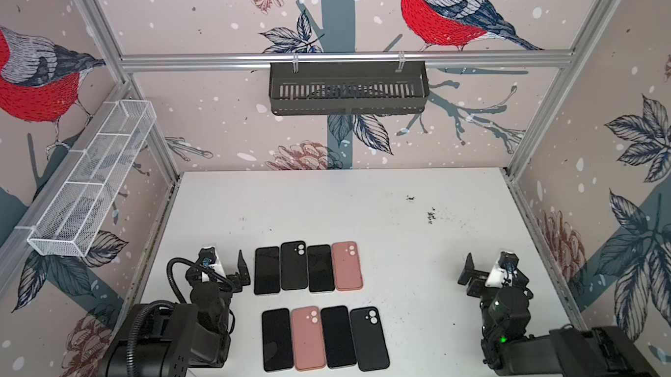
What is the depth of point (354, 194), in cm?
119.1
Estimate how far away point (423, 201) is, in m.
1.174
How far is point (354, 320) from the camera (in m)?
0.901
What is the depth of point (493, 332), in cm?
69.5
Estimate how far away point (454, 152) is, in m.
1.254
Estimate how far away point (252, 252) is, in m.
1.036
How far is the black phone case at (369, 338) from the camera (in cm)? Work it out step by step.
Physical size ~ 14.9 cm
Opposite edges: (364, 307), (374, 370)
Size in the image = sqrt((374 - 364)**2 + (370 - 307)**2) = 64 px
Focal length ~ 360 px
Depth = focal length * physical size / size in the image = 360 * 14.9 / 64 = 83.8 cm
